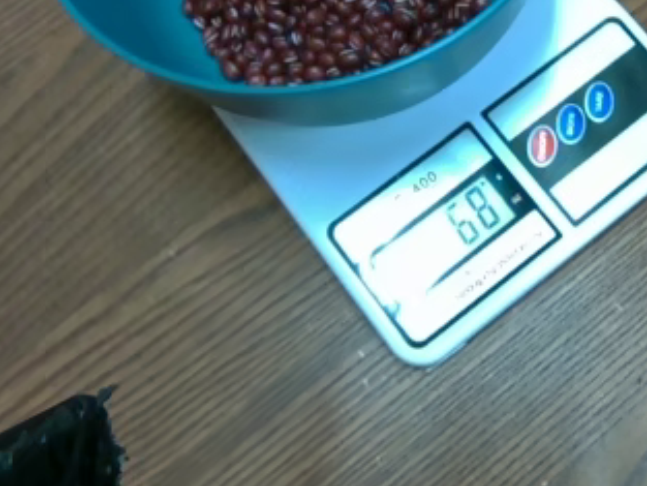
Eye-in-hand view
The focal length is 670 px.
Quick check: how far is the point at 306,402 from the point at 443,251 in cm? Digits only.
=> 7.5
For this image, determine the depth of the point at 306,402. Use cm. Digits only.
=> 25.7
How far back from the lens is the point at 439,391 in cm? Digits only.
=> 24.7
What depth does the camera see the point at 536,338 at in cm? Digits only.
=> 24.3
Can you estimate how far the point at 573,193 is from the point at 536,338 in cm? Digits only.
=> 5.6
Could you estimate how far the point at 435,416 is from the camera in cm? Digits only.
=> 24.5
